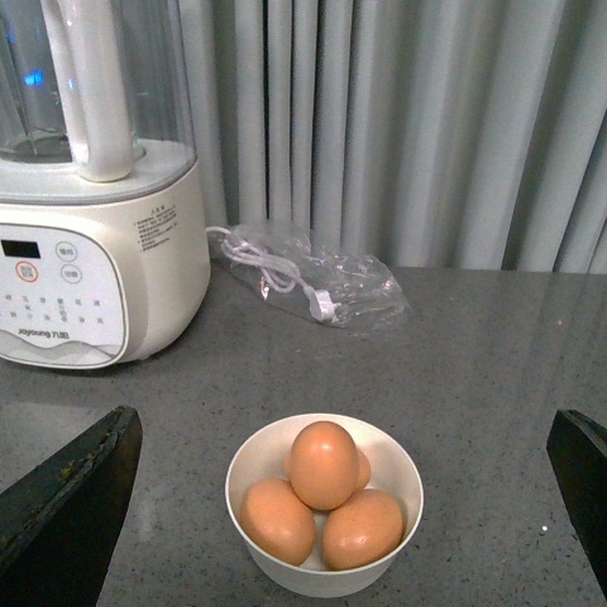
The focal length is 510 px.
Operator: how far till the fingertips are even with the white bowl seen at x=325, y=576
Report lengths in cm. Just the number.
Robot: 8.0
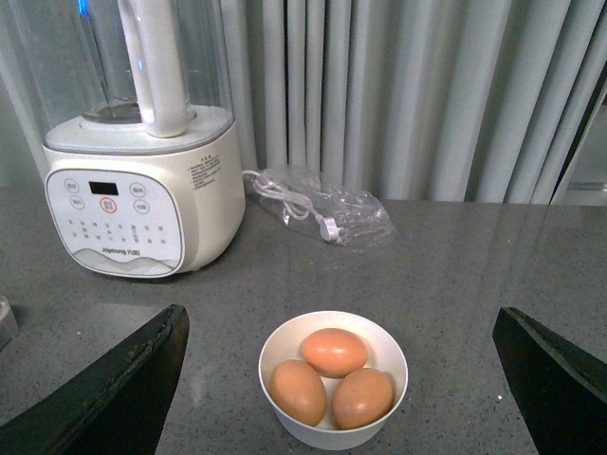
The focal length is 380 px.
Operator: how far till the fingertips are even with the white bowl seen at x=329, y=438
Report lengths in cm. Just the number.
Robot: 8.2
